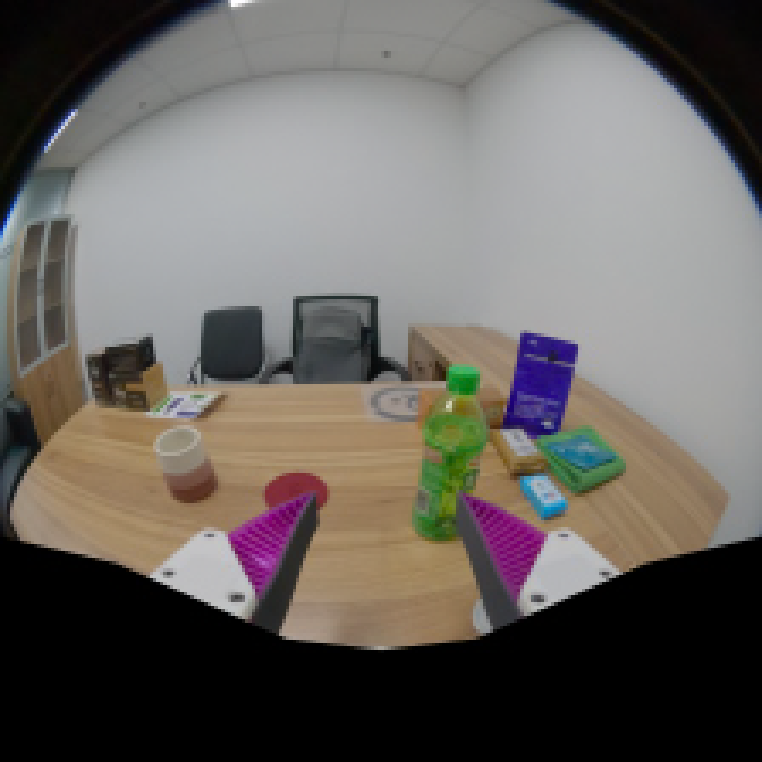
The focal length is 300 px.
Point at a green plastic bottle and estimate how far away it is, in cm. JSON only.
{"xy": [457, 433], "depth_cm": 24.8}
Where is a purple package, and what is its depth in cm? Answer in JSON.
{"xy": [542, 375], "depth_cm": 49.1}
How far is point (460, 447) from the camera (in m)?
0.248
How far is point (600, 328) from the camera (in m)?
0.776
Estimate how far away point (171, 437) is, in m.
0.344
